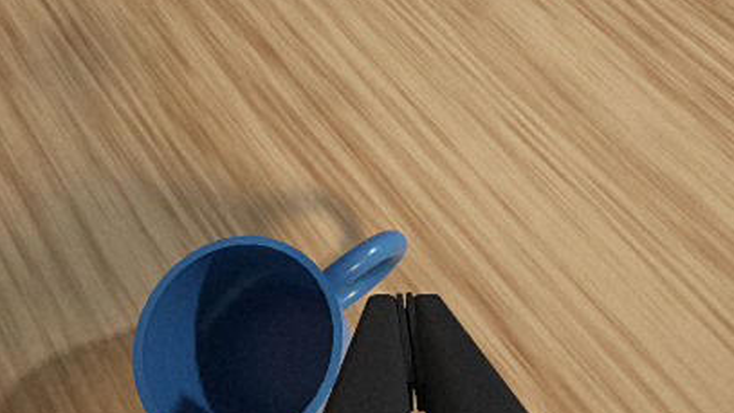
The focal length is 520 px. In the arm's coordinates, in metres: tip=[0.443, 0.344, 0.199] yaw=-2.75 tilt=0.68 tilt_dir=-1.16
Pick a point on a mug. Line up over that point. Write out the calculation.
Mug: at (249, 339)
Where the gripper would land if lowered vertically: (390, 337)
Gap right in the picture ≈ -0.065 m
Gap up in the picture ≈ -0.001 m
Picture right, in the arm's axes = (cos(yaw), sin(yaw)) = (cos(-2.75), sin(-2.75)) = (-0.924, -0.382)
Picture up, in the arm's axes = (-sin(yaw), cos(yaw)) = (0.382, -0.924)
Move = gap right × picture right + gap up × picture up = -0.065 × (-0.924, -0.382) + (-0.001) × (0.382, -0.924) = (0.060, 0.026) m
New position = tip + move = (0.443, 0.344) + (0.060, 0.026) = (0.503, 0.370) m
Distance to move = √(0.060² + 0.026²) = 0.065 m
Already lined up (within 0.02 m)? 0.065 ≥ 0.02, so no
